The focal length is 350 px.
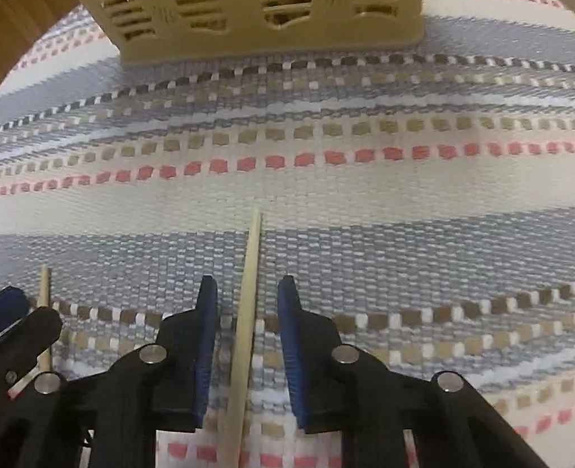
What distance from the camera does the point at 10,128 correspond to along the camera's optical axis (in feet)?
0.625

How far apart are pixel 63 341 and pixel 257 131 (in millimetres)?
141

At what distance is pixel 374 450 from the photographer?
2.16 inches

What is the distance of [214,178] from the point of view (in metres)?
0.153

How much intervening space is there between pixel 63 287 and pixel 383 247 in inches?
5.99

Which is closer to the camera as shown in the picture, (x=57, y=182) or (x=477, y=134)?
(x=477, y=134)

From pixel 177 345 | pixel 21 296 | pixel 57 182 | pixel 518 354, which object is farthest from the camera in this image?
pixel 57 182

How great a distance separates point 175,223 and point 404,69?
0.137 metres

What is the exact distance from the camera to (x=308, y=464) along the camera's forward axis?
113mm

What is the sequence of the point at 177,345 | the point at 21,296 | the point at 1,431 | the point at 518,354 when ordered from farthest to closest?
the point at 21,296 > the point at 518,354 > the point at 177,345 > the point at 1,431

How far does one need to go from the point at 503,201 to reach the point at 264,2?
0.467 feet

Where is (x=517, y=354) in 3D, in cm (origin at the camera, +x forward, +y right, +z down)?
(11.3, 9.5, 5.1)

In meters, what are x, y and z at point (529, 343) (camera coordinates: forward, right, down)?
(0.114, 0.102, 0.047)

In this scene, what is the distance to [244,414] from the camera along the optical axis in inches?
4.81

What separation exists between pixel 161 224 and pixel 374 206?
94 mm

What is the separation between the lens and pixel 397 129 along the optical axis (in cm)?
14.8

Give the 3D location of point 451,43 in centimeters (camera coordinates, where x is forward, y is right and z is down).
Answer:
(15.9, 9.7, -10.4)

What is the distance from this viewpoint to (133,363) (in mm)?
73

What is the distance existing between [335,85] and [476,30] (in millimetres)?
104

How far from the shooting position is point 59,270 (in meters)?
0.151

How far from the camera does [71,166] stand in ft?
0.554

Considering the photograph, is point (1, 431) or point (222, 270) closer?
point (1, 431)
